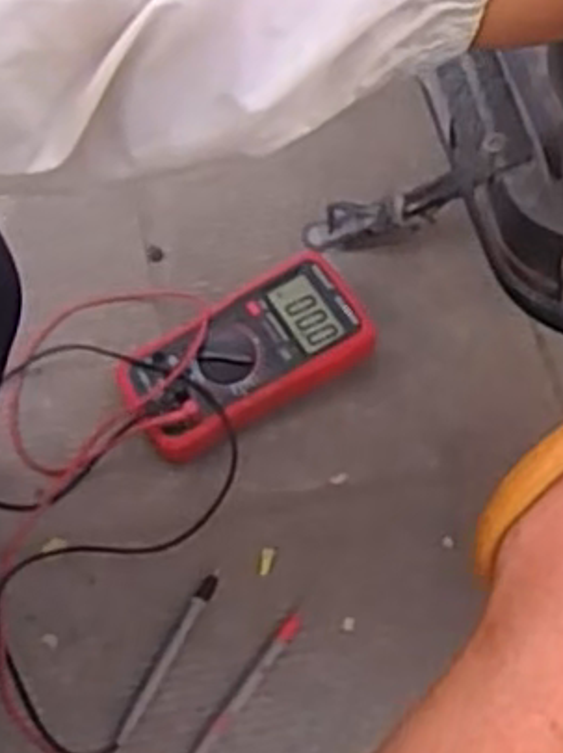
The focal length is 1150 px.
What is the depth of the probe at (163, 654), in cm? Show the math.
Opposite edges: (215, 573), (115, 744)
Physical span ≈ 13.4 cm
Apparent span = sqrt((215 - 115)^2 + (744 - 573)^2) = 198 px
Distance = focal length * physical span / apparent span = 1150 * 13.4 / 198 = 77.8 cm
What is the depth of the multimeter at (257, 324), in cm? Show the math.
Opposite edges: (145, 434), (361, 304)
Physical span ≈ 19.1 cm
Apparent span = sqrt((361 - 145)^2 + (434 - 304)^2) = 252 px
Distance = focal length * physical span / apparent span = 1150 * 19.1 / 252 = 87.2 cm
